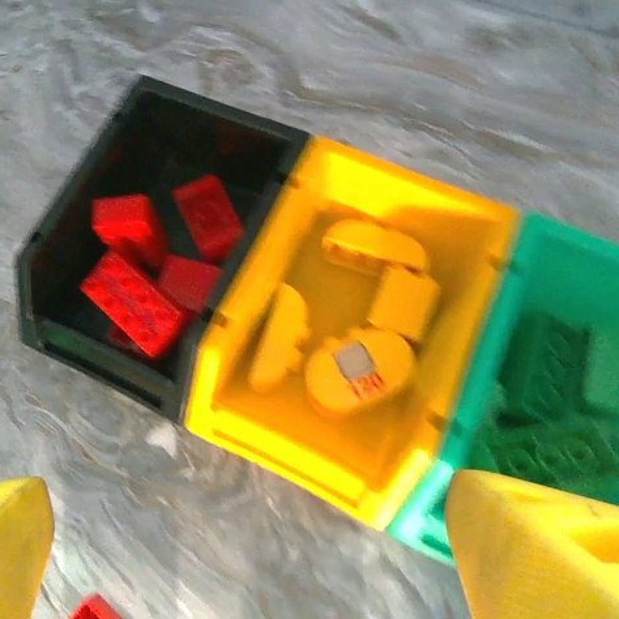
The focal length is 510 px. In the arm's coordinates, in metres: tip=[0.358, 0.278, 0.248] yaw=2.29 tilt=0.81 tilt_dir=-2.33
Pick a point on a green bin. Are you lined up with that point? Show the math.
Green bin: at (596, 267)
Going straight down, the gripper lands at: (286, 499)
Offset right in the picture ~ 0.168 m
Offset up in the picture ~ 0.111 m
Picture right, in the arm's axes = (cos(yaw), sin(yaw)) = (cos(2.29), sin(2.29)) = (-0.659, 0.752)
Picture up, in the arm's axes = (-sin(yaw), cos(yaw)) = (-0.752, -0.659)
Move = offset right * picture right + offset up * picture up = 0.168 * (-0.659, 0.752) + 0.111 * (-0.752, -0.659) = (-0.194, 0.053) m
Target = tip + move = (0.358, 0.278) + (-0.194, 0.053) = (0.164, 0.331) m
Length of the move = sqrt((-0.194)**2 + 0.053**2) = 0.201 m
Lined up (within 0.02 m)? 0.201 >= 0.02, so no
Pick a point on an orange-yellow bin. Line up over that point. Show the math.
Orange-yellow bin: at (282, 449)
Going straight down, the gripper lands at: (286, 499)
Offset right in the picture ~ 0.000 m
Offset up in the picture ~ 0.025 m
Picture right, in the arm's axes = (cos(yaw), sin(yaw)) = (cos(2.29), sin(2.29)) = (-0.659, 0.752)
Picture up, in the arm's axes = (-sin(yaw), cos(yaw)) = (-0.752, -0.659)
Move = offset right * picture right + offset up * picture up = 0.000 * (-0.659, 0.752) + 0.025 * (-0.752, -0.659) = (-0.019, -0.016) m
Target = tip + move = (0.358, 0.278) + (-0.019, -0.016) = (0.339, 0.262) m
Length of the move = sqrt((-0.019)**2 + (-0.016)**2) = 0.025 m
Lined up before moving (within 0.02 m)? 0.025 >= 0.02, so no
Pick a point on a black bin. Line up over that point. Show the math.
Black bin: at (93, 358)
Going straight down, the gripper lands at: (286, 499)
Offset right in the picture ~ -0.112 m
Offset up in the picture ~ 0.083 m
Picture right, in the arm's axes = (cos(yaw), sin(yaw)) = (cos(2.29), sin(2.29)) = (-0.659, 0.752)
Picture up, in the arm's axes = (-sin(yaw), cos(yaw)) = (-0.752, -0.659)
Move = offset right * picture right + offset up * picture up = -0.112 * (-0.659, 0.752) + 0.083 * (-0.752, -0.659) = (0.011, -0.139) m
Target = tip + move = (0.358, 0.278) + (0.011, -0.139) = (0.369, 0.139) m
Length of the move = sqrt(0.011**2 + (-0.139)**2) = 0.139 m
Lined up before moving (within 0.02 m)? 0.139 >= 0.02, so no
